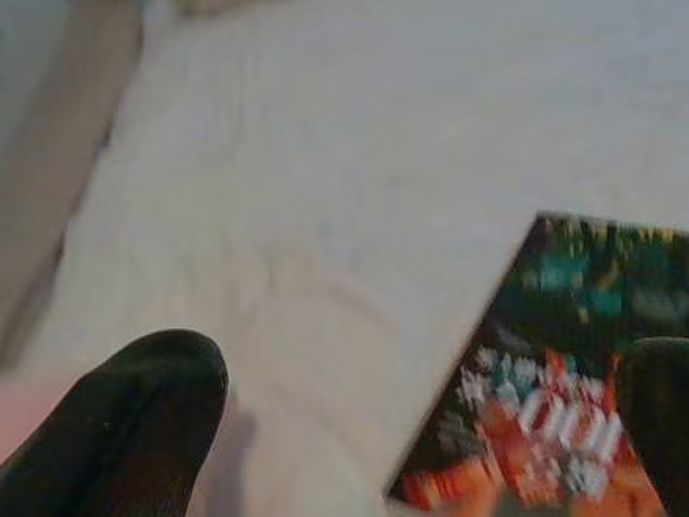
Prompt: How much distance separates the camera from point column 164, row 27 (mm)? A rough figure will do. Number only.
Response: 989

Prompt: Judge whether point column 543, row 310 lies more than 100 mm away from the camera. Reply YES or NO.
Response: YES

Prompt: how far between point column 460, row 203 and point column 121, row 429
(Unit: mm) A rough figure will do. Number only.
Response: 404

